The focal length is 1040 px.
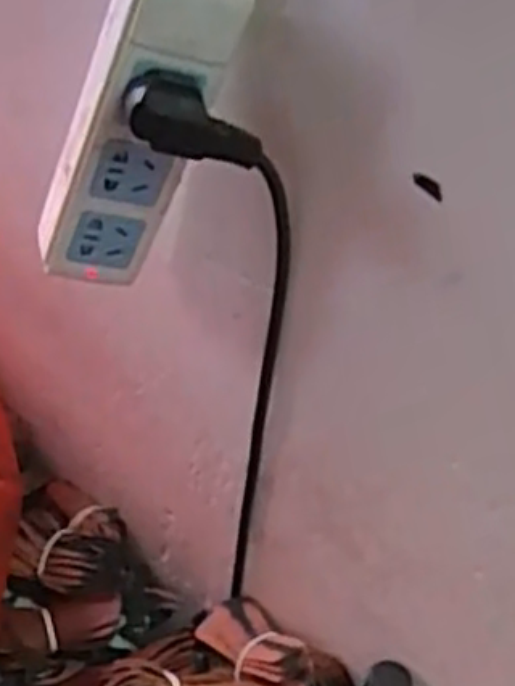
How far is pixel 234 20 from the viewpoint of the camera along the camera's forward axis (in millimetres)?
453

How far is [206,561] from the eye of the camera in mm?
651

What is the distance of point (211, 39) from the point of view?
45.7cm

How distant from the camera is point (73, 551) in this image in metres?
0.641

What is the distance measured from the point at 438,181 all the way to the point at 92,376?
298 mm

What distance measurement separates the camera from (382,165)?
1.478ft

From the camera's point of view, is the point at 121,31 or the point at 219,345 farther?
the point at 219,345

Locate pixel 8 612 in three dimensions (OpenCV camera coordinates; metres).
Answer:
(-0.156, 0.170, 0.634)

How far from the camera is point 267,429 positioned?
0.577 metres

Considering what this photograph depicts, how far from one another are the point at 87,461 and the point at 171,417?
0.102 metres

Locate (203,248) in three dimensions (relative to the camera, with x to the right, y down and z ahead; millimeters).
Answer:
(-28, -47, 535)

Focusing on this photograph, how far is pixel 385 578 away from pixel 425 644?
40 mm

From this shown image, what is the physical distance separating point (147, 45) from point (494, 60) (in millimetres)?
145

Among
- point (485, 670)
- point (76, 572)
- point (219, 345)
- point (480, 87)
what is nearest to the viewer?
point (480, 87)

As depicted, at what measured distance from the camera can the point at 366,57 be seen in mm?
447

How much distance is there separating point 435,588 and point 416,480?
6.1 centimetres

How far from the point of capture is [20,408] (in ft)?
2.395

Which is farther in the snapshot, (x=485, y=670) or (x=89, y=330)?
(x=89, y=330)

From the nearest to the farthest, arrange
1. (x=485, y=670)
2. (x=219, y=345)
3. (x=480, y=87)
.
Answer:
(x=480, y=87)
(x=485, y=670)
(x=219, y=345)

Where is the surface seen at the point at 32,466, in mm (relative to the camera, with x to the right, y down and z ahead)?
(-158, 87, 720)

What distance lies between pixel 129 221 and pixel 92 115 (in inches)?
2.38

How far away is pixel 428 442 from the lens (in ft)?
1.662

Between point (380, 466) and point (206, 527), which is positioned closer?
point (380, 466)
